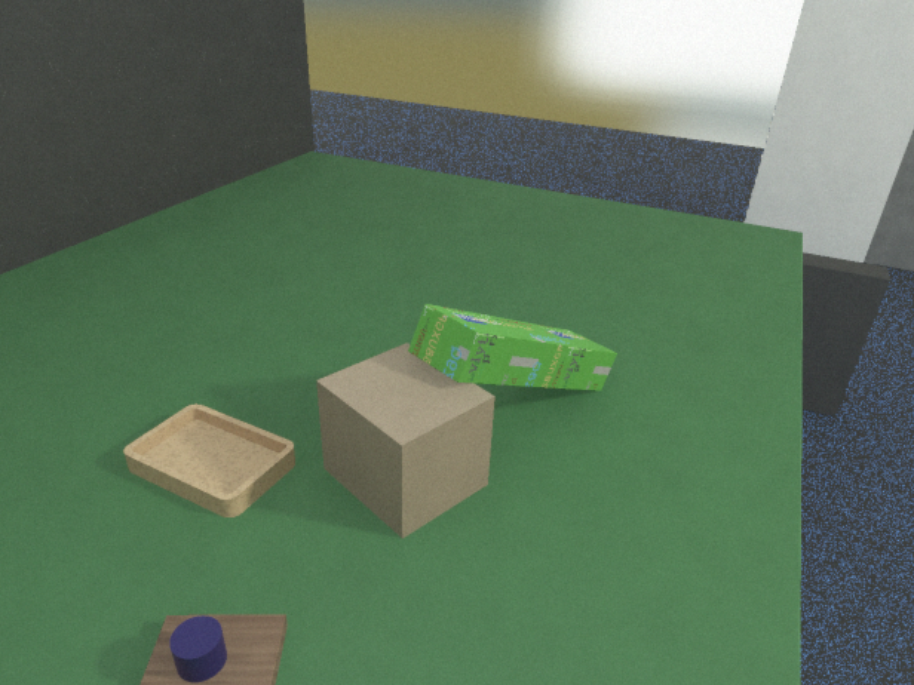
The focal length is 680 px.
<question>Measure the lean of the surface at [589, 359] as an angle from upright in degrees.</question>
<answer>0</answer>
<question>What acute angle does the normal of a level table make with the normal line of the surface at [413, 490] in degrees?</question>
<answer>90</answer>
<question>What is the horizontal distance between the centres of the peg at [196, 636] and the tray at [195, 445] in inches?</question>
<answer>7.9</answer>
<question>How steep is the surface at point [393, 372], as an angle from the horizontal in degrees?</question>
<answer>0</answer>
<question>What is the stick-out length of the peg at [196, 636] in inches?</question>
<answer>0.9</answer>
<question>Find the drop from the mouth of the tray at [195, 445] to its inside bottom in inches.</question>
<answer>0.5</answer>
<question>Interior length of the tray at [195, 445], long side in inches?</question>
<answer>4.4</answer>
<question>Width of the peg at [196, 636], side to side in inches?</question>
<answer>1.2</answer>
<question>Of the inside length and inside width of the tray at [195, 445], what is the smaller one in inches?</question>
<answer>2.8</answer>
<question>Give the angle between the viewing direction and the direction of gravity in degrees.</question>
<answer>60</answer>
